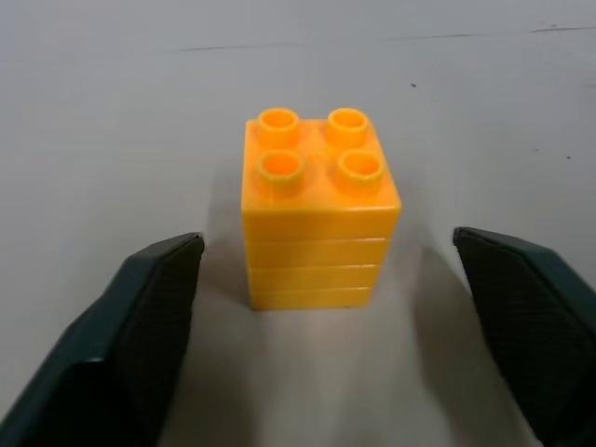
please estimate depth for the orange-yellow cube at (317, 214)
No need to be exact. Say it as you would aloud.

Seven centimetres

what is distance of the point at (496, 330) to the camera
No need to be exact. Say it as you would aloud.

Eight centimetres

is the point at (395, 324) further away than 20 centimetres from cam
(yes/no)

No

The point at (496, 330) and the orange-yellow cube at (317, 214): distance? No need to be exact. Say it as you would aloud.

Five centimetres

Estimate the true distance between the point at (323, 182) and the point at (425, 266). No need to be exact. Say it as you would aloud.

Five centimetres

How far from the point at (334, 125) is the point at (347, 346)? No need to be exact. Say it as you would aloud.

Five centimetres

What's the depth of the point at (425, 266) in this frame? No need to be exact. Say it as you would aloud.

Eleven centimetres

Along the viewing direction, how far away is the point at (323, 182)? No need to be exact. Say it as you would aloud.

Eight centimetres

